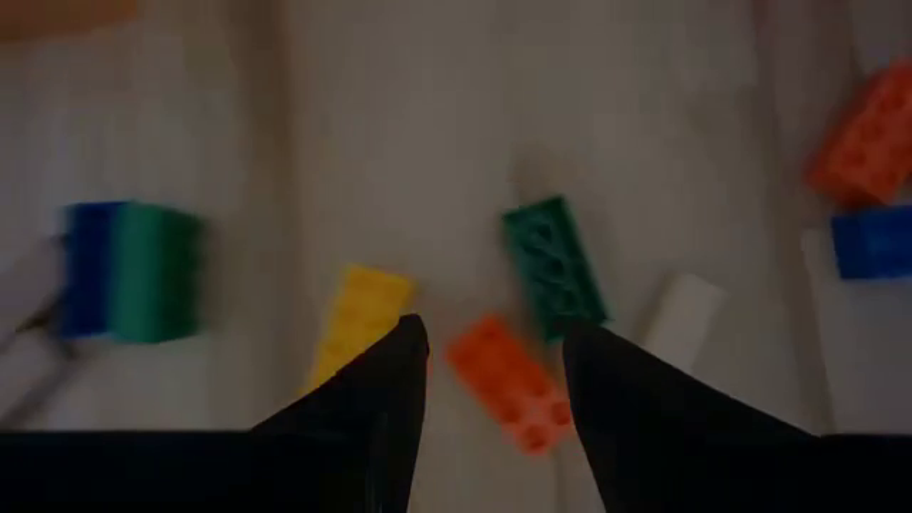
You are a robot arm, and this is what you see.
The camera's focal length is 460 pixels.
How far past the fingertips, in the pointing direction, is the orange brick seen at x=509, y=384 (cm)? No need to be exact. 8 centimeters
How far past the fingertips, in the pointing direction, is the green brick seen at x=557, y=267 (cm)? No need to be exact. 10 centimeters
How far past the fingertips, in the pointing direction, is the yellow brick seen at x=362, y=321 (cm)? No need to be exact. 9 centimeters
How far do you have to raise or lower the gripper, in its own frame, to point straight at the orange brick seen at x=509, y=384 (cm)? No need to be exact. Down by 7 centimeters
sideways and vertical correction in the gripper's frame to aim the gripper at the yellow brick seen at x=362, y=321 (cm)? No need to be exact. Left by 6 centimeters, down by 4 centimeters
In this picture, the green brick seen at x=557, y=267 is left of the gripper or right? Right
